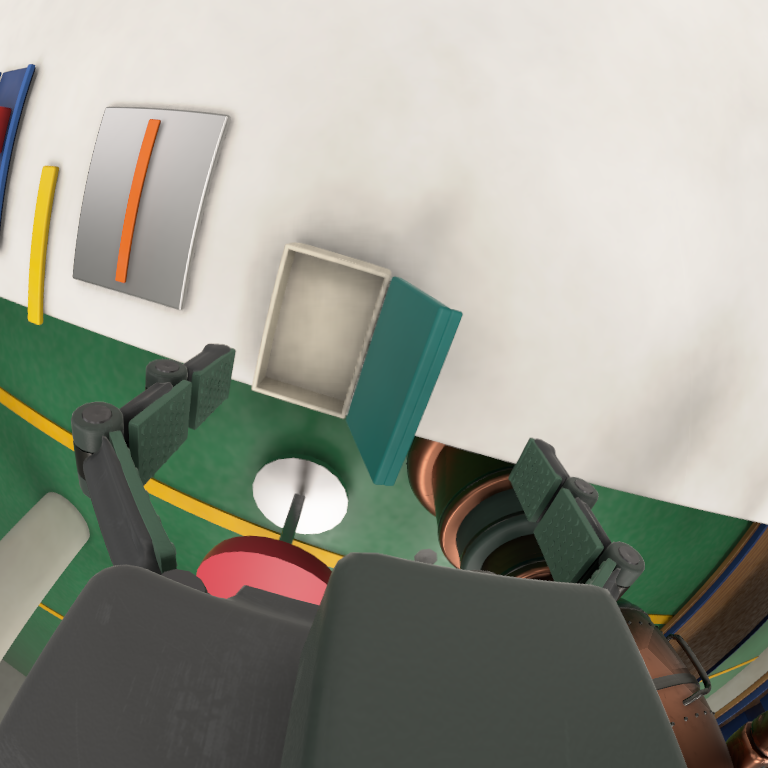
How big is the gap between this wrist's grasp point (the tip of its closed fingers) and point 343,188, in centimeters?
27.5

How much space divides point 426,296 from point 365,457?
14.3 cm

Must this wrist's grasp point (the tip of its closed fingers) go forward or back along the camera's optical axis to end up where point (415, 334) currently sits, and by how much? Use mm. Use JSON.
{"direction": "forward", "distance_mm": 105}

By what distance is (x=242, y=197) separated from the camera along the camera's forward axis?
0.351 meters

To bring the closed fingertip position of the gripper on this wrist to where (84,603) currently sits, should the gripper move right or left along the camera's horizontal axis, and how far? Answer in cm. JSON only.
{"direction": "left", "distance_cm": 3.5}

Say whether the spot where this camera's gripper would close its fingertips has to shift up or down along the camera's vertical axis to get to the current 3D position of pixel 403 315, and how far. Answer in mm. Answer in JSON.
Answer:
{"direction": "up", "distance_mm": 69}

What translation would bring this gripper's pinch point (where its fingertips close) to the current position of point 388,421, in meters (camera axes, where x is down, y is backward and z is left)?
(0.013, -0.124, -0.005)

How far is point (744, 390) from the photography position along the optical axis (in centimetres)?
41.6

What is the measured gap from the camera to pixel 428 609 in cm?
2.7

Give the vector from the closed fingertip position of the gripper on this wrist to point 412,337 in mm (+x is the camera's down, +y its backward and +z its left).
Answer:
(-49, -109, -22)

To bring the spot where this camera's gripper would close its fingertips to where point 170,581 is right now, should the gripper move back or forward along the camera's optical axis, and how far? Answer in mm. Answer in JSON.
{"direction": "back", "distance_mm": 129}

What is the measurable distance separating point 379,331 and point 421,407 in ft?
0.296

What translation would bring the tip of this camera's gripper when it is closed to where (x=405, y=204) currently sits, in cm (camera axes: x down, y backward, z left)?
(-19.1, -18.2, -2.2)

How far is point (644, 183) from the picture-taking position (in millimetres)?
328

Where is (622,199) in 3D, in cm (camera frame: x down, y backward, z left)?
(-20.2, -33.8, -26.1)

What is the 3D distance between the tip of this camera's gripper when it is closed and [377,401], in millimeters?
148

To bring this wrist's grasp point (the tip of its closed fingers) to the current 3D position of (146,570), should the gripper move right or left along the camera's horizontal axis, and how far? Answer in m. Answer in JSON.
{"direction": "left", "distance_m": 0.031}

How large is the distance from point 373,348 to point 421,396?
0.285 ft

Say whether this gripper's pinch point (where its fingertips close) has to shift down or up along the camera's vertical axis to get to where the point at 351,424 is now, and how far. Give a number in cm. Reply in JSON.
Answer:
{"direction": "down", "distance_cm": 2.3}

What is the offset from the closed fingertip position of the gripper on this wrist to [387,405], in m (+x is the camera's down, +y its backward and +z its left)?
(0.001, -0.130, -0.004)
